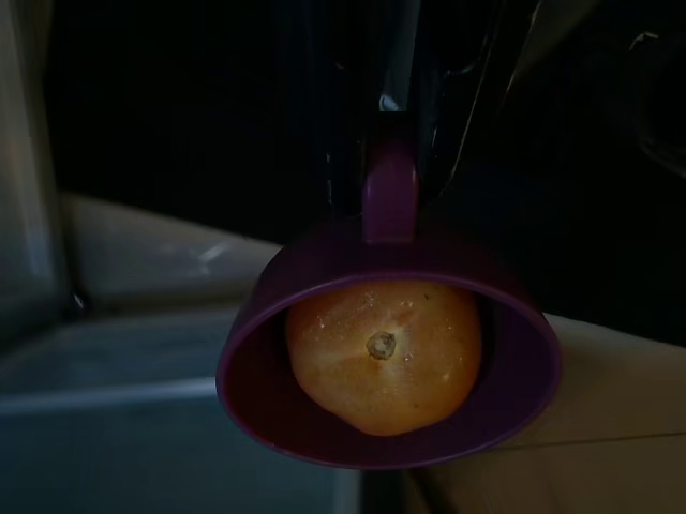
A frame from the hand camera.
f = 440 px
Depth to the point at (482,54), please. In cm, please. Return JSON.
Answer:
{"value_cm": 6.3}
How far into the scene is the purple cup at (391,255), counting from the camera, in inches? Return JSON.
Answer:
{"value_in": 3.6}
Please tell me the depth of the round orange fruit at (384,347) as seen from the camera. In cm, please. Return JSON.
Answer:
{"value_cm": 12.9}
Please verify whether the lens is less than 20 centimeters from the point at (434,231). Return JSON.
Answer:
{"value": true}
